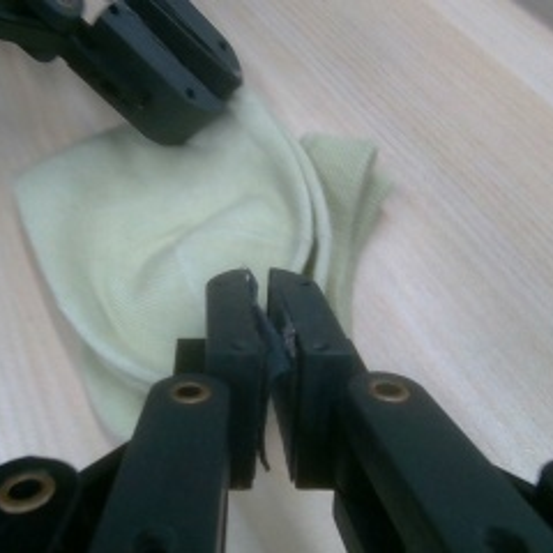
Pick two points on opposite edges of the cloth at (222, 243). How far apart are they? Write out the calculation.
Physical size ≈ 9.8 cm
Endpoints: (61, 306), (384, 180)
Size in pixels = sqrt((384 - 61)^2 + (306 - 180)^2) = 347 px
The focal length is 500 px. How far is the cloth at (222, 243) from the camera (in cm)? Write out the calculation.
Depth = focal length * physical size / size in pixels = 500 * 9.8 / 347 = 14.1 cm
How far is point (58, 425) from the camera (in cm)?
13.1
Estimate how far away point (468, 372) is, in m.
0.12
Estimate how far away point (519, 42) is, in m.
0.17
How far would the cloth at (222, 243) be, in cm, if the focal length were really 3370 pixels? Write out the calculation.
Depth = focal length * physical size / size in pixels = 3370 * 9.8 / 347 = 95.2 cm
